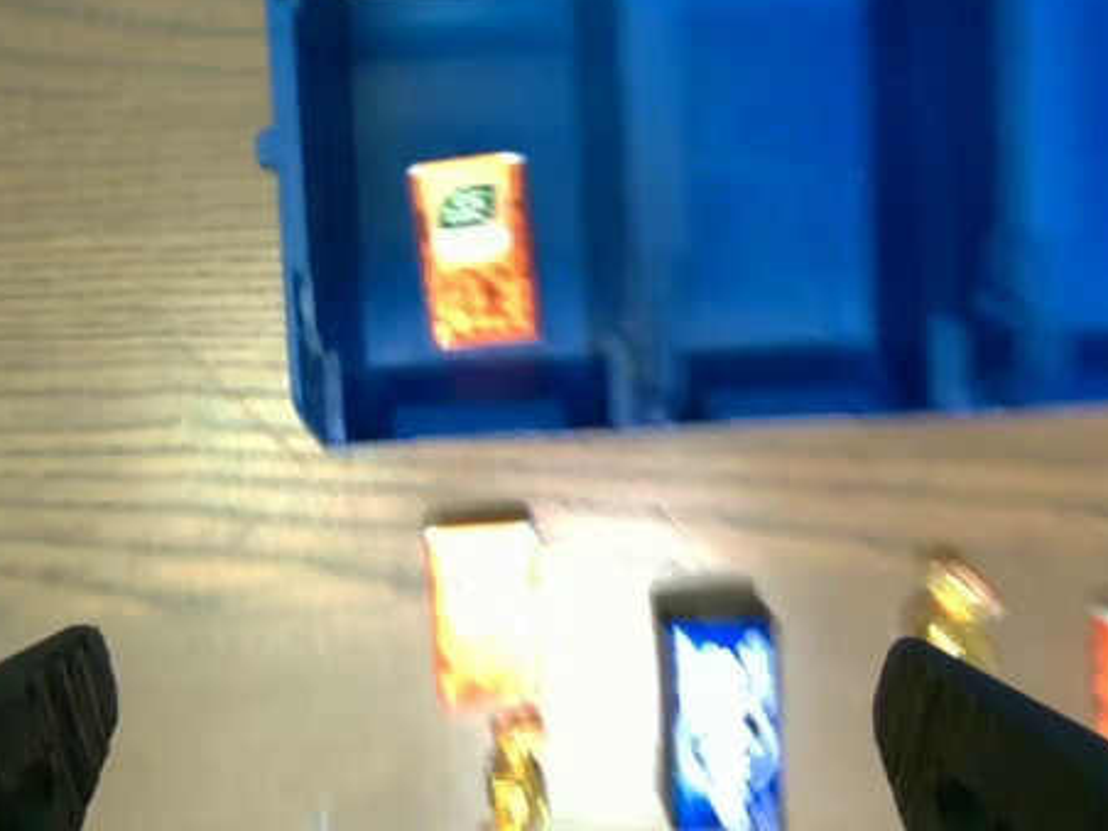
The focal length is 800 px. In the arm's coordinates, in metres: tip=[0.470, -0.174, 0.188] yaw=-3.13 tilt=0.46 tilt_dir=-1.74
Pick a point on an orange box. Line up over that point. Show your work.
Orange box: at (471, 189)
Going straight down, the gripper lands at: (467, 480)
Error right in the image ≈ 0.000 m
Error up in the image ≈ 0.099 m
Image right, in the arm's axes = (cos(yaw), sin(yaw)) = (cos(-3.13), sin(-3.13)) = (-1.000, -0.012)
Image up, in the arm's axes = (-sin(yaw), cos(yaw)) = (0.012, -1.000)
Move = error right × image right + error up × image up = 0.000 × (-1.000, -0.012) + 0.099 × (0.012, -1.000) = (0.001, -0.099) m
Target = tip + move = (0.470, -0.174) + (0.001, -0.099) = (0.471, -0.273) m
Length of the move = √(0.001² + (-0.099)²) = 0.099 m
Lined up before the move (within 0.02 m)? 0.099 ≥ 0.02, so no
